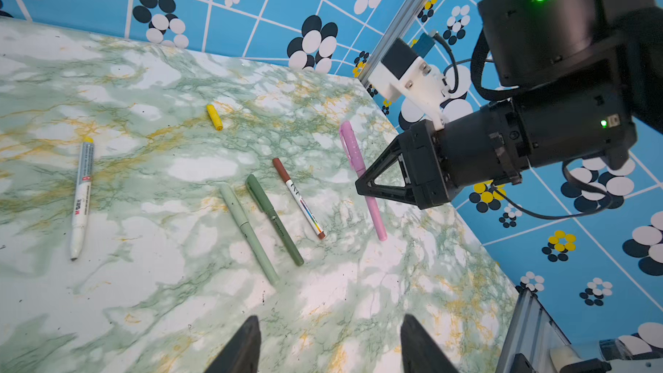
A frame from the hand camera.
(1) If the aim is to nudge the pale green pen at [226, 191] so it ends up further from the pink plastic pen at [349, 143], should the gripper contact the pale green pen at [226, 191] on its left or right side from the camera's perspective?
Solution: right
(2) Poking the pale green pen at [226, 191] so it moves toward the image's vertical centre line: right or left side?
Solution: left
